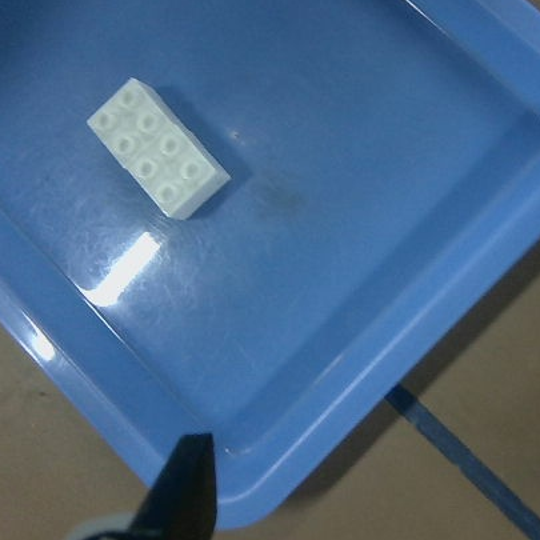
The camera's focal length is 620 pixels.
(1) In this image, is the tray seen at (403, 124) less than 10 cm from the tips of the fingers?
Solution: no
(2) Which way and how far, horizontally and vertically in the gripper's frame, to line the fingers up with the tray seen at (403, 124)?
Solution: right by 1.1 cm, then up by 9.2 cm
